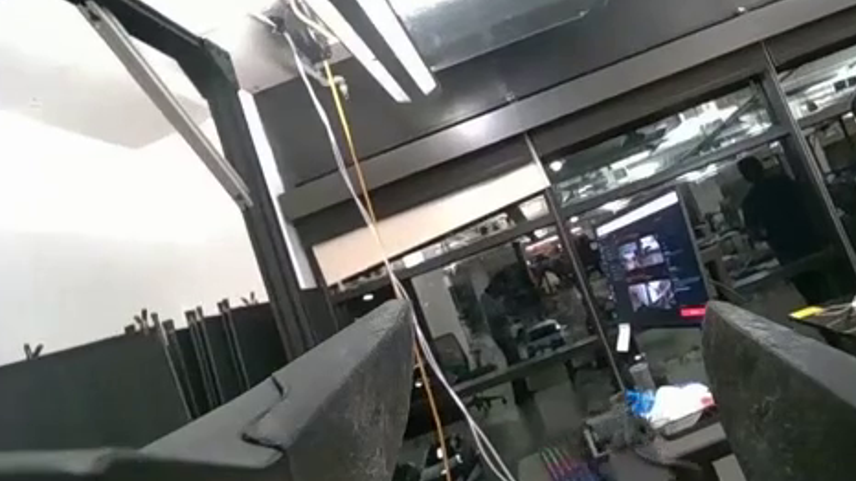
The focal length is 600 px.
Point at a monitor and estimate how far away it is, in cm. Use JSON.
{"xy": [653, 267], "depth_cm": 147.2}
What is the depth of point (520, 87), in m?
3.633
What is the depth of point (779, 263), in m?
3.708
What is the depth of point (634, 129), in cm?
376.1
